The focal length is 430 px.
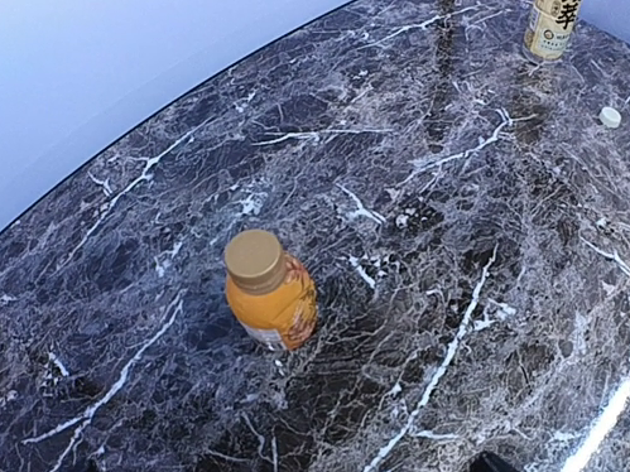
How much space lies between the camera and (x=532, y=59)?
56.7 cm

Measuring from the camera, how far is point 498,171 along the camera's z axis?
451 millimetres

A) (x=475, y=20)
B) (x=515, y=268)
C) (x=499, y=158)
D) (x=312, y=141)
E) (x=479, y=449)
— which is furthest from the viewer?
(x=475, y=20)

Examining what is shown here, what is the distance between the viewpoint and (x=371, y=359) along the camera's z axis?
1.156 feet

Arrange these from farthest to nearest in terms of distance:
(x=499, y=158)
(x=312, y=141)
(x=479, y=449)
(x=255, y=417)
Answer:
1. (x=312, y=141)
2. (x=499, y=158)
3. (x=255, y=417)
4. (x=479, y=449)

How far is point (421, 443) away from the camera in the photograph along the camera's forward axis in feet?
1.008

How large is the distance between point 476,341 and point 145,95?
536mm

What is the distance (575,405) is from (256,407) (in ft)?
0.895

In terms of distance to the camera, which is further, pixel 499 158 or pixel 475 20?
pixel 475 20

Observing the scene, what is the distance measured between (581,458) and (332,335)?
0.244 metres

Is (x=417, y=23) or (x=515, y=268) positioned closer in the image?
(x=515, y=268)

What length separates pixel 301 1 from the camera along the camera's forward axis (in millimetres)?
662

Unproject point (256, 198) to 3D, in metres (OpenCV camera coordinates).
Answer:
(-0.062, -0.040, 0.464)

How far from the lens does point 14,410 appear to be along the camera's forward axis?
0.348m

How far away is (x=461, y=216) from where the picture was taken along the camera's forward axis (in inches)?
16.66

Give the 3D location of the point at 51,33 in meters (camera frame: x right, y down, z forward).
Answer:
(-0.318, -0.256, 0.425)

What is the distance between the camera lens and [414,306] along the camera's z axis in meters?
0.375

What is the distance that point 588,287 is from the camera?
14.23 inches

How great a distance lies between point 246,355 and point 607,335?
33.4 centimetres

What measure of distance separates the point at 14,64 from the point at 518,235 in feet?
1.984

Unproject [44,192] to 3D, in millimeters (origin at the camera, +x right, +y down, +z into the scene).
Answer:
(-392, -68, 545)

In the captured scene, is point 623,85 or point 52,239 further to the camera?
point 623,85

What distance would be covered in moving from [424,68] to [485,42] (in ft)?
0.446
